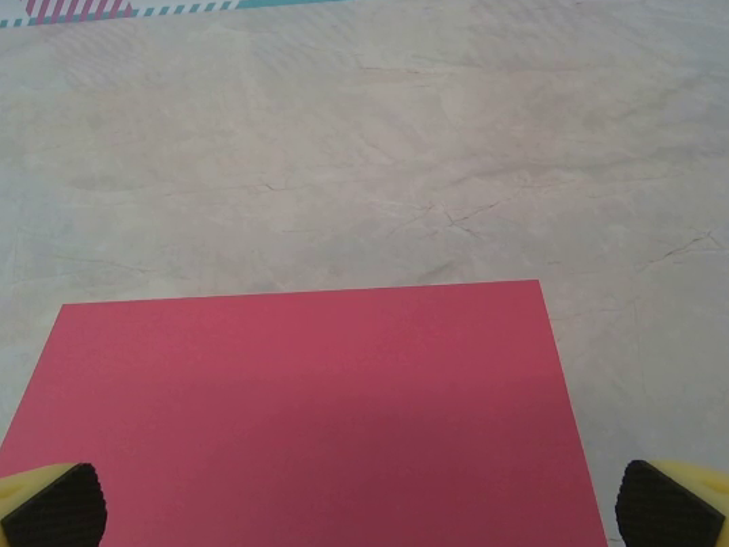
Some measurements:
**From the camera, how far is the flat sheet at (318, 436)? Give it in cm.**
16.8 centimetres

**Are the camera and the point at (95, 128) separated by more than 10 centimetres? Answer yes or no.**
Yes

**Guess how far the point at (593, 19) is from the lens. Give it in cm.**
32.5 centimetres

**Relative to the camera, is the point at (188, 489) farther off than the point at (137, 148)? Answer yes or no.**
No

